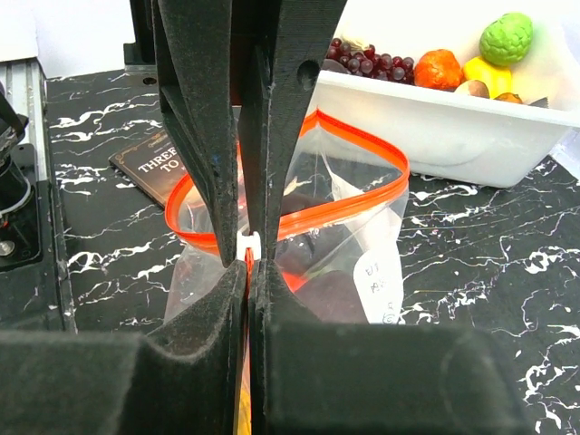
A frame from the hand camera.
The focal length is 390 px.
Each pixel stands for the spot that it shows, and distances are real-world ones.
Prompt: How much is the distance from pixel <553, 382> to pixel <575, 241>?
Response: 21.1 centimeters

Prompt: In this picture, how far from the camera is pixel <165, 387>?
Response: 4.6 centimeters

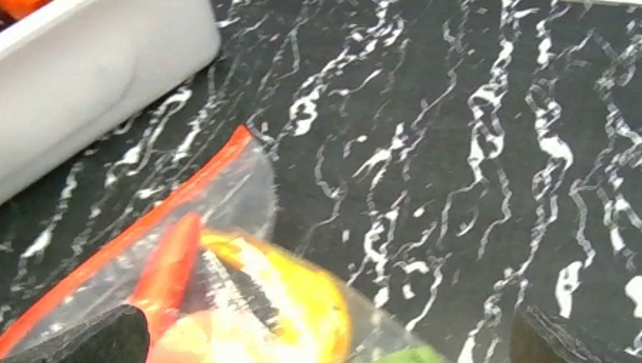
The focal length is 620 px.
Prompt: How much is the distance from pixel <596, 263> to pixel <395, 239>?
Response: 14.7 centimeters

Prompt: In this picture, how far from the camera is pixel <489, 160>?
Response: 49.4 centimeters

